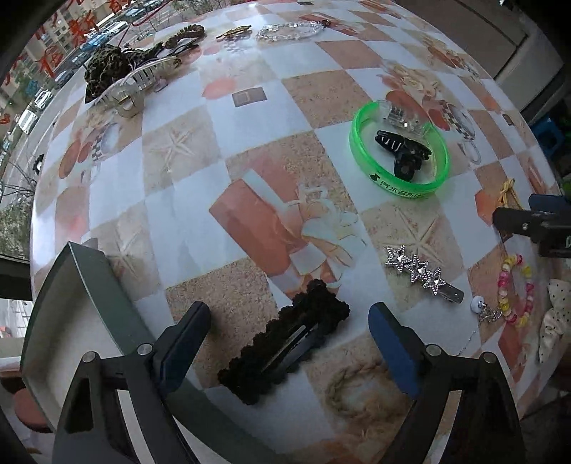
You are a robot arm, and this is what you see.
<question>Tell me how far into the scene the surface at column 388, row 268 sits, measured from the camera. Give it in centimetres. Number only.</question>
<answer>11.9</answer>
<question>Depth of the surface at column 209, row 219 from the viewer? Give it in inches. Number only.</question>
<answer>4.9</answer>
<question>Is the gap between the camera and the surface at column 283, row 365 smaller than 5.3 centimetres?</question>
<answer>No.</answer>
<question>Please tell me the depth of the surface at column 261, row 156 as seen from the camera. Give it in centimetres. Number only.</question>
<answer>13.2</answer>
